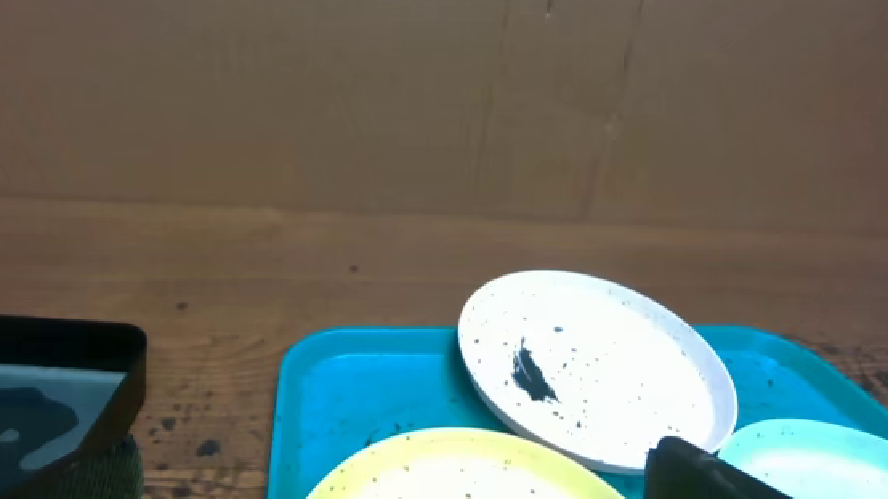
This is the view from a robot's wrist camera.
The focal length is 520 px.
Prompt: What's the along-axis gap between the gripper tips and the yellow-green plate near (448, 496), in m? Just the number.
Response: 0.128

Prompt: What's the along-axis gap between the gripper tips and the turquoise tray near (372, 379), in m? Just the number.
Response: 0.218

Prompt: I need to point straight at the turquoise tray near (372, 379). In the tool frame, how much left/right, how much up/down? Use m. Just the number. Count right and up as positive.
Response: -0.014, -0.148

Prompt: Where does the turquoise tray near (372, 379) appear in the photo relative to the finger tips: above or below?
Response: above

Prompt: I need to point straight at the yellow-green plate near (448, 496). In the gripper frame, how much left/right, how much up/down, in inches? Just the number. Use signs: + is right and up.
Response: 1.2, -6.2

